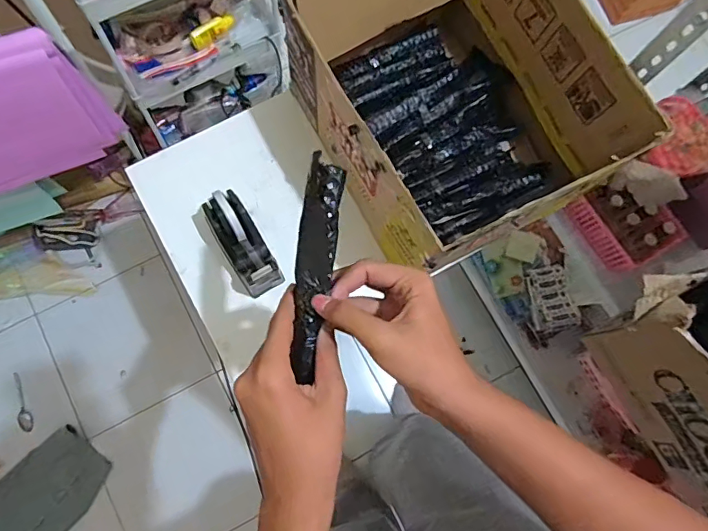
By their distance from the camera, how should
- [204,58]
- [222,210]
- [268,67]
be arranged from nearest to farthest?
[222,210] → [204,58] → [268,67]

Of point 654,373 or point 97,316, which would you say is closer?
point 654,373

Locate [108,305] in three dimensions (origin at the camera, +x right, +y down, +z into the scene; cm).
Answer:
(-72.3, 11.9, 139.0)

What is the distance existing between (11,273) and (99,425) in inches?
19.73

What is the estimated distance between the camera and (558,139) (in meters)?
0.73

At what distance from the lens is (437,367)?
1.193 feet

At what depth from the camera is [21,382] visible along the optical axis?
1301 mm

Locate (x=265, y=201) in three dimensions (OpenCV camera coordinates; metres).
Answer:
(-0.142, -0.102, 0.771)

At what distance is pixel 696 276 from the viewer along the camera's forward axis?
0.69 metres

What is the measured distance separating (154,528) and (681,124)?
4.978ft

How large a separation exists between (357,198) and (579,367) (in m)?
0.86

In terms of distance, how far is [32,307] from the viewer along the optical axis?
4.405 feet

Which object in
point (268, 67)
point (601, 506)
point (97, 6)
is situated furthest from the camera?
point (268, 67)

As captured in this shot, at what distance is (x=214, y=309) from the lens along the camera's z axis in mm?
729

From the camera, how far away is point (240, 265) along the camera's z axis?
710mm

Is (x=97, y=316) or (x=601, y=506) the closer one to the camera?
(x=601, y=506)

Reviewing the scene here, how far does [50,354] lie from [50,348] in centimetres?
1.6

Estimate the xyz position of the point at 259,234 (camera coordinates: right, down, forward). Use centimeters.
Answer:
(-14.4, -4.6, 73.2)

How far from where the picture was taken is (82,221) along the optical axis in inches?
53.85

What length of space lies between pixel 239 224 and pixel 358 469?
0.96 metres

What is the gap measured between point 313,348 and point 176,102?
0.97 meters

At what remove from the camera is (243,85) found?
1.21 m

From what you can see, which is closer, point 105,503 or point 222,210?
point 222,210
